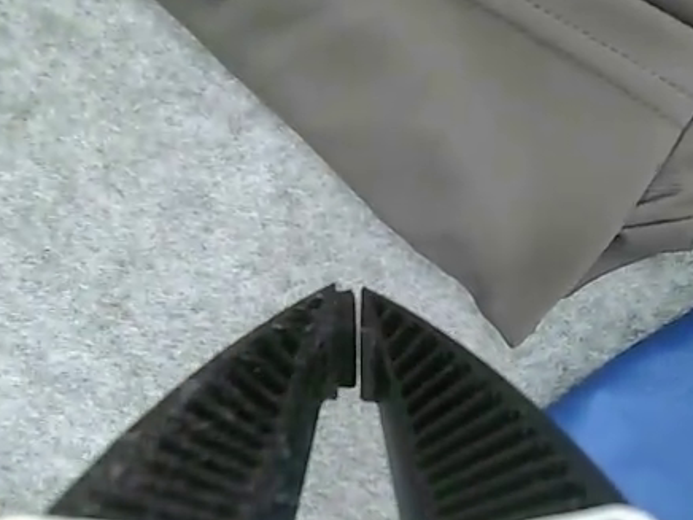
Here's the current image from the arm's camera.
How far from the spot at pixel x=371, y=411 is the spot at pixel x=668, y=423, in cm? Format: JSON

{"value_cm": 8.8}

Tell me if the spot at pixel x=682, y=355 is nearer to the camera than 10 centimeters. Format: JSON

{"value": false}

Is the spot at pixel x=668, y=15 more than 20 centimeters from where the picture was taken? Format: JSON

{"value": false}

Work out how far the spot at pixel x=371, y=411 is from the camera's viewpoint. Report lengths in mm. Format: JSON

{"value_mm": 233}

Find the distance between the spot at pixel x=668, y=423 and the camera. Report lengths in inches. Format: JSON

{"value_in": 7.9}

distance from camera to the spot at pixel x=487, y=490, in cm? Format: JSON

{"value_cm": 8.8}

